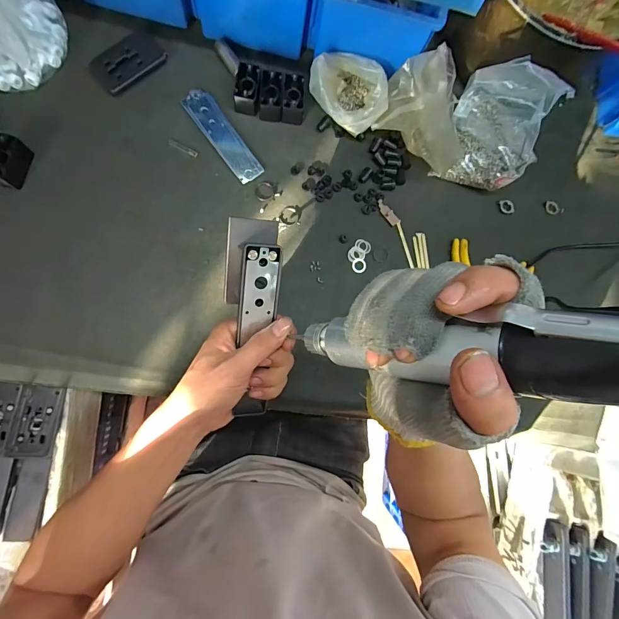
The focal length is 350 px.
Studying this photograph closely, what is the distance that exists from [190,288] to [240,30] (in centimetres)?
35.1

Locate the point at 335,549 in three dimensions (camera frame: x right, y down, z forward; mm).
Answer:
(27, 254, 374)

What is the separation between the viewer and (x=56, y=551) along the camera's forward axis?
1.072 feet

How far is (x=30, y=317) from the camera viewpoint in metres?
0.414

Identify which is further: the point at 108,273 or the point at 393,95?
the point at 393,95

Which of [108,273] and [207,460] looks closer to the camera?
[108,273]

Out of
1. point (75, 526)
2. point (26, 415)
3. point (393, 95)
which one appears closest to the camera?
point (75, 526)

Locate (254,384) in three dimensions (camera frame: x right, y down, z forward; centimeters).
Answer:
(-5.1, 7.0, 33.1)

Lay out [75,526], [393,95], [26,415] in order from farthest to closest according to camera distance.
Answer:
[393,95], [26,415], [75,526]

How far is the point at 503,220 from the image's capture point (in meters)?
0.508

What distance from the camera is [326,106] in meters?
0.463

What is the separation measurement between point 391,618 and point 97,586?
27.9 cm

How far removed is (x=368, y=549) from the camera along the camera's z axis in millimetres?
389

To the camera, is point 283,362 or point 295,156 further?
point 295,156

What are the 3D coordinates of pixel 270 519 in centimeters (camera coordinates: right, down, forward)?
(-4.2, 22.5, 38.2)

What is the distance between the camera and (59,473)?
1.430 feet

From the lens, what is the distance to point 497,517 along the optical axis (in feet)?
2.150

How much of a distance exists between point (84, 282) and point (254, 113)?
0.313 metres

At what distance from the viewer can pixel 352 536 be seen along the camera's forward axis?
1.366 feet

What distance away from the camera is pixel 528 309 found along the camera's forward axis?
0.150 metres

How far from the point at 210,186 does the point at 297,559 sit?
433 mm

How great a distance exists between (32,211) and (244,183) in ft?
0.846

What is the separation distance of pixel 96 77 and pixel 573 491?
3.157 feet
